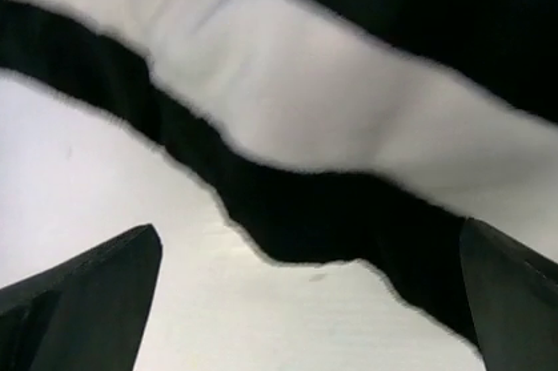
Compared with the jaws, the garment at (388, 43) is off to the right.
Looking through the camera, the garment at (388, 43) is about 19.9 centimetres away.
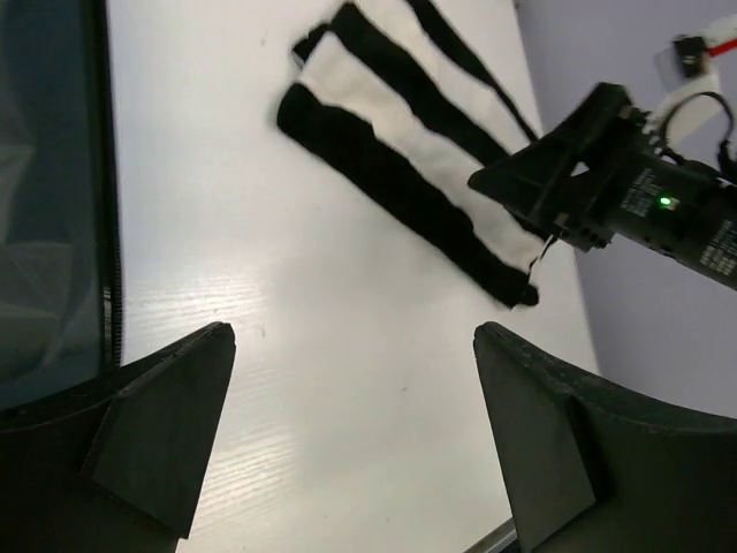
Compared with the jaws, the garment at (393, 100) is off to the right.
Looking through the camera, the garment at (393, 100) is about 46.0 centimetres away.
